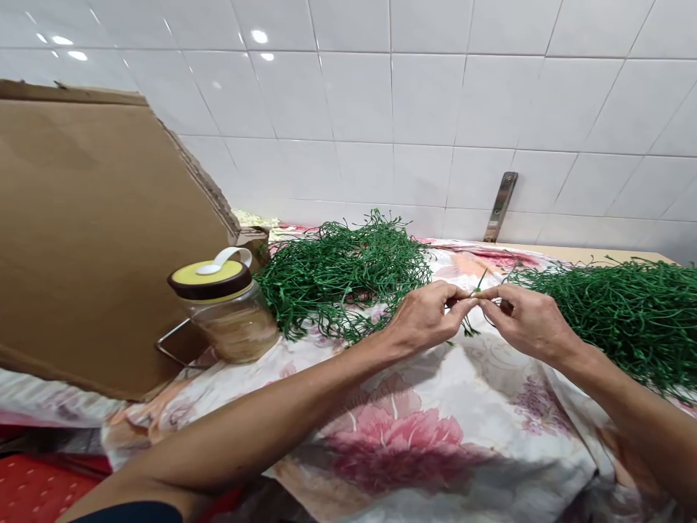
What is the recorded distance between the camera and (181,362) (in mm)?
400

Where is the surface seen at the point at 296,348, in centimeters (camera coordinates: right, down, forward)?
(-7.0, 17.1, 39.0)

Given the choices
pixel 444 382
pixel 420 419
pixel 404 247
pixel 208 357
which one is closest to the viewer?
pixel 420 419

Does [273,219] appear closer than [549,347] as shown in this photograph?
No

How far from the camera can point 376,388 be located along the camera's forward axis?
0.990 ft

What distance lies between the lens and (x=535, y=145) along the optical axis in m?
0.439

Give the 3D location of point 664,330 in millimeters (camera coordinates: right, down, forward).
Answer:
(415, 125, 202)

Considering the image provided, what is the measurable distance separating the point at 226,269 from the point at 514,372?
0.395 m

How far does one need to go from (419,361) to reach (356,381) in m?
0.111

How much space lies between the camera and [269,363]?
36.7 cm

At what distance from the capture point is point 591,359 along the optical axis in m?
0.173

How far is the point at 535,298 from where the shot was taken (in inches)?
8.34

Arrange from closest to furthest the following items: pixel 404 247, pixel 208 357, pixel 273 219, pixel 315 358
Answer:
pixel 315 358 < pixel 208 357 < pixel 404 247 < pixel 273 219

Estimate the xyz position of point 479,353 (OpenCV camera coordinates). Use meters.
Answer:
(0.189, 0.182, 0.306)

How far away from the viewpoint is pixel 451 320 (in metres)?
0.252

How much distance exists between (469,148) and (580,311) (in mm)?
519

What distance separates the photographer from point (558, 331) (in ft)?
0.624

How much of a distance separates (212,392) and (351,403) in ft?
0.572

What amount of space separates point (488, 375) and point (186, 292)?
373 millimetres

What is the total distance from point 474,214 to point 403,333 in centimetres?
54.3

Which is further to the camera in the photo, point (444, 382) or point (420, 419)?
point (444, 382)

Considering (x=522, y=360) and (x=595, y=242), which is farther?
(x=595, y=242)

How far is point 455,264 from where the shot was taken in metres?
0.522
